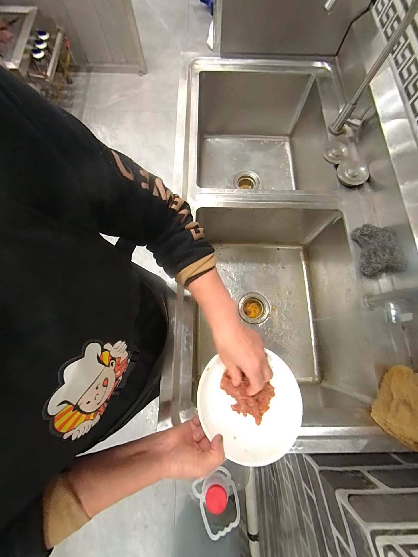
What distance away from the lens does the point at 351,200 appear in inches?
23.13

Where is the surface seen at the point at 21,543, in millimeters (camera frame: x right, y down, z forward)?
(-208, 294, 225)

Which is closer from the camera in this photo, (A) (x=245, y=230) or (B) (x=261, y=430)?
(B) (x=261, y=430)

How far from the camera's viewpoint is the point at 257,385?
12.50 inches

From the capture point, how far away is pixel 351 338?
0.531 metres

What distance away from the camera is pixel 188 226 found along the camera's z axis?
1.031 ft

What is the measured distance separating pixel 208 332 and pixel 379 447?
49.2 centimetres

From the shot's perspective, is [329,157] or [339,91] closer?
[329,157]

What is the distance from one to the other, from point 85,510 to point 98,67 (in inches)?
102.26

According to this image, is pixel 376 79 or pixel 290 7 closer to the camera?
pixel 376 79

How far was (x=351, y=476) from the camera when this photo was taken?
42.0 centimetres

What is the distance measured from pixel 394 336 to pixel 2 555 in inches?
28.29

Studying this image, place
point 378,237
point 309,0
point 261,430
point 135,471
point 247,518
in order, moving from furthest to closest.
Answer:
point 247,518 > point 309,0 > point 378,237 > point 261,430 > point 135,471

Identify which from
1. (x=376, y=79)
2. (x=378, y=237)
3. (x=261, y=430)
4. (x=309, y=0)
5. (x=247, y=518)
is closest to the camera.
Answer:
(x=261, y=430)

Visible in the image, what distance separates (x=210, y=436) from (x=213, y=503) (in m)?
0.524

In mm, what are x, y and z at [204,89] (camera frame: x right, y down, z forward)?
(-14, -690, 749)

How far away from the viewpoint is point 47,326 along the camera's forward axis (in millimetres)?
150

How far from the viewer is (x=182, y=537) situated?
0.867 meters

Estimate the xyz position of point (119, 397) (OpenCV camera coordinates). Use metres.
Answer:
(-0.124, 0.165, 0.284)

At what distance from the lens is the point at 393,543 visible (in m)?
0.284

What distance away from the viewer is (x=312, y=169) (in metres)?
0.952

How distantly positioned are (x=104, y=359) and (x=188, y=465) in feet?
0.731

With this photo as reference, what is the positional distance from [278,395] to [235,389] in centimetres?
8.6
